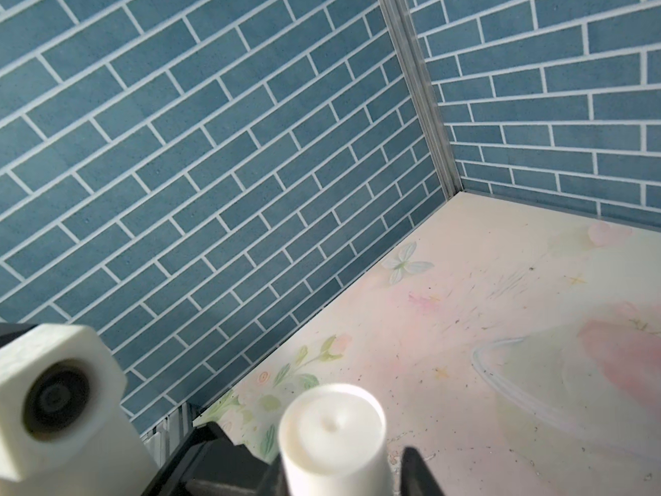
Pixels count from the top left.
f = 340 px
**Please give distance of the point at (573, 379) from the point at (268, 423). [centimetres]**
roughly 42.6 cm

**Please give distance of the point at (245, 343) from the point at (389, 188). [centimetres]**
roughly 43.7 cm

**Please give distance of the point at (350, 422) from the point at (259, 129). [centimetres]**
roughly 60.1 cm

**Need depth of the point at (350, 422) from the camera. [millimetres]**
roughly 72 mm

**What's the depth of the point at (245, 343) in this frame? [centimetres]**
roughly 70.3 cm

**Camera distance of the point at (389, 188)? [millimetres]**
roughly 754 mm

